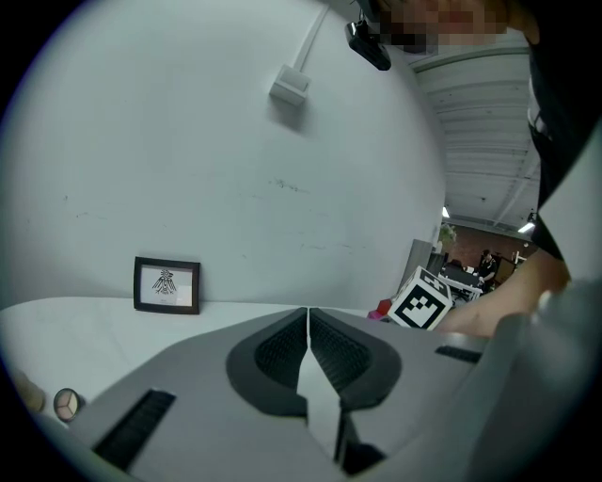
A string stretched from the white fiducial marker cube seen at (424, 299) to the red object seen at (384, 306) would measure 23.8 cm.
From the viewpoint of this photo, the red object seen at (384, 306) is 35.0 cm away.
